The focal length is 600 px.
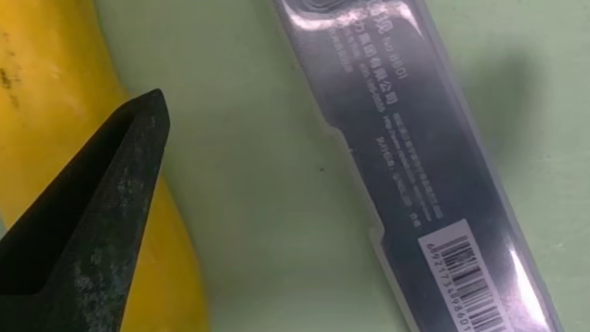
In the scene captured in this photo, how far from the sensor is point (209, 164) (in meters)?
0.167

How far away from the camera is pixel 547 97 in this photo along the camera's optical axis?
0.153m

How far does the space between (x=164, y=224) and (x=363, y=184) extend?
0.051m

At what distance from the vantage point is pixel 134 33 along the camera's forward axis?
0.540 ft

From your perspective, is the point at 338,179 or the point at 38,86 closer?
the point at 38,86

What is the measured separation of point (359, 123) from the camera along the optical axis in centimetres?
14.6

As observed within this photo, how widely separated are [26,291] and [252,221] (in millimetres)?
90

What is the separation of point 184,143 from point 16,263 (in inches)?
3.41

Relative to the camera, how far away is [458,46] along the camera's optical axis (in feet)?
0.506

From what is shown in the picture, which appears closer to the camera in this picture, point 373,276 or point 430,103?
point 430,103

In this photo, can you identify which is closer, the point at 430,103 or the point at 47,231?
the point at 47,231

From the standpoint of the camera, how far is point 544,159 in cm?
15.6

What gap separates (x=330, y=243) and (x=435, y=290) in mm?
32

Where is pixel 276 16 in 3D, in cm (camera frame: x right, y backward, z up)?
(-0.4, -14.7, 3.7)

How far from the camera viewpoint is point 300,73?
16.0 centimetres

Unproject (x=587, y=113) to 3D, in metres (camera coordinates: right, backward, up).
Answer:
(0.078, -0.153, 0.014)

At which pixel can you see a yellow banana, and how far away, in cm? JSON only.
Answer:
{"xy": [19, 70], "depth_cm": 13.2}

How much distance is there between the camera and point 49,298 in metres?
0.076

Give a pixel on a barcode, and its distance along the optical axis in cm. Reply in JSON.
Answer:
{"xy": [468, 288], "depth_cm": 14.9}
